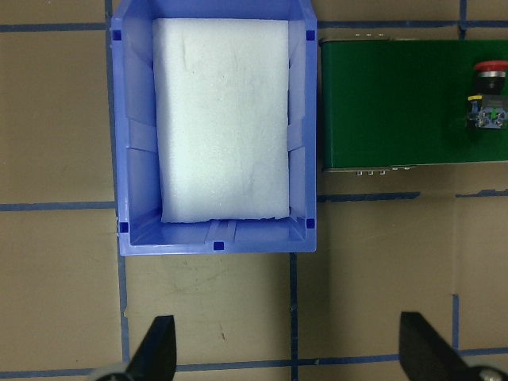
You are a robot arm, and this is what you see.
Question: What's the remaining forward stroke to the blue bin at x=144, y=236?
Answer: approx. 0.246 m

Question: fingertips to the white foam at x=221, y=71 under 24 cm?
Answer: no

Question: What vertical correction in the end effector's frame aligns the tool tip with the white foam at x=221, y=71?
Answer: 0.176 m up

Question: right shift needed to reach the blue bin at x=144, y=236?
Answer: no

